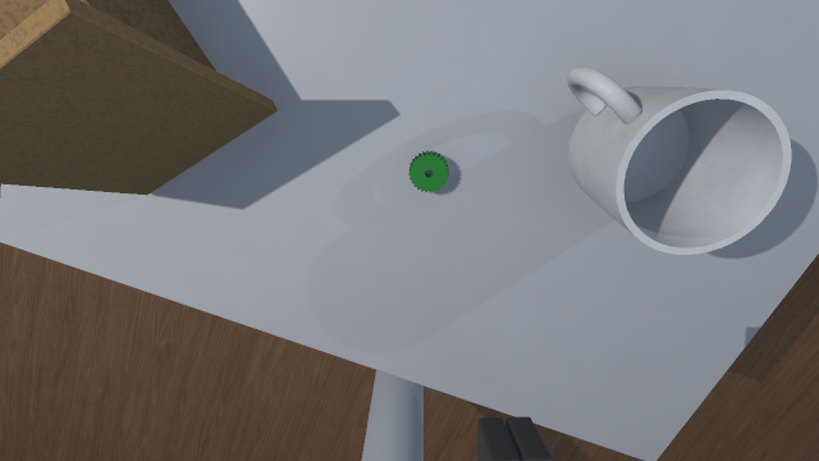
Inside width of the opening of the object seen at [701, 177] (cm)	7.4
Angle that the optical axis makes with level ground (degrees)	70
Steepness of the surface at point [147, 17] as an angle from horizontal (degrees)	90
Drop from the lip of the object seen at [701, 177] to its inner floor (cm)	7.7
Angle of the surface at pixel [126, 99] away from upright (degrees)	22
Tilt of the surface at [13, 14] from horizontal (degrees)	0
